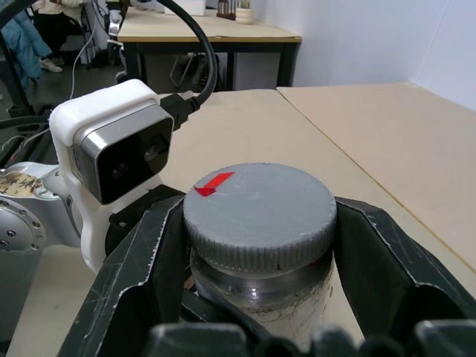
[request] What would you say the width of the round grey ribbed lid at [266, 222] is?
[reply] Around 4.3 cm across.
[request] What's the camera depth reading for the round grey ribbed lid at [266, 222]?
[reply] Depth: 8.2 cm.
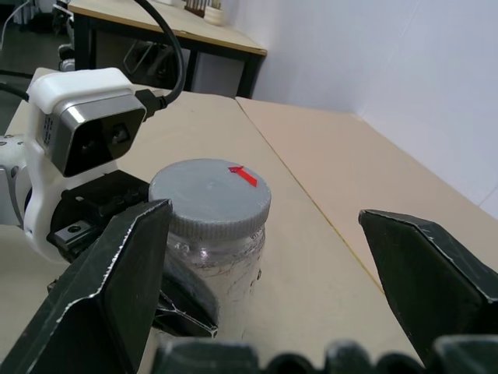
[request] What's the camera depth reading for the round grey ribbed lid at [216, 206]?
[reply] Depth: 11.9 cm.
